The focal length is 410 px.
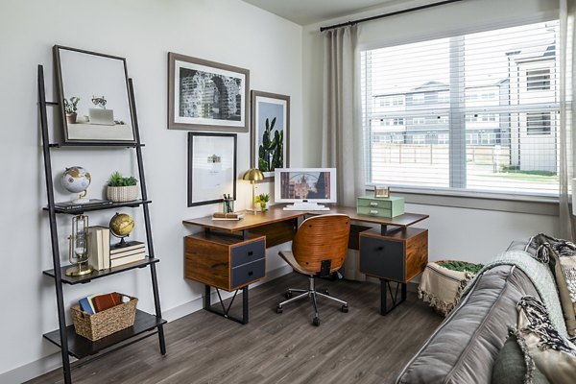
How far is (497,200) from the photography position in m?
3.44

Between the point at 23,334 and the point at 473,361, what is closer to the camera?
the point at 473,361

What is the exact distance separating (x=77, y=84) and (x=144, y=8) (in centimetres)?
83

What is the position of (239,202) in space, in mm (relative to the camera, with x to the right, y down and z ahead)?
(-448, 93, 3826)

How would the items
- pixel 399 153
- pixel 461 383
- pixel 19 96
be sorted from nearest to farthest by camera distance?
pixel 461 383 < pixel 19 96 < pixel 399 153

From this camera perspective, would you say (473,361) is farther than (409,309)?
No

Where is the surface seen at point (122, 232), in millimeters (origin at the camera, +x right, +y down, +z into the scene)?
(-1060, 261, 2652)

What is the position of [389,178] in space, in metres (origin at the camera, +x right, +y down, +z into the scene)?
(1.01, -0.14, 4.15)

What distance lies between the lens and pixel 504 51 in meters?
3.42

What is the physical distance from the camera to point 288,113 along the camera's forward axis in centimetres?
438

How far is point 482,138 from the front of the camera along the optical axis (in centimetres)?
357

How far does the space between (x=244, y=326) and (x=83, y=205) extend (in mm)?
1477

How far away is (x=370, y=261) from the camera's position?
340 centimetres

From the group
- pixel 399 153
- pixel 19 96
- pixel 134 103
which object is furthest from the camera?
pixel 399 153

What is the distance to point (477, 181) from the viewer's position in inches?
143

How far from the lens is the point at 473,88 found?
359cm

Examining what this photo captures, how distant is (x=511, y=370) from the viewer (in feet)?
3.32

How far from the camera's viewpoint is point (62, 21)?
8.25ft

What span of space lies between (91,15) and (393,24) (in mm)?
2635

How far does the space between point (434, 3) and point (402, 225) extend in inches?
79.1

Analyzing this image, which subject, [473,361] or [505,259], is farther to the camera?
[505,259]

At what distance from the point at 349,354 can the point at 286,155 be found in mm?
2272

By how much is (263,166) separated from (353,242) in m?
1.19
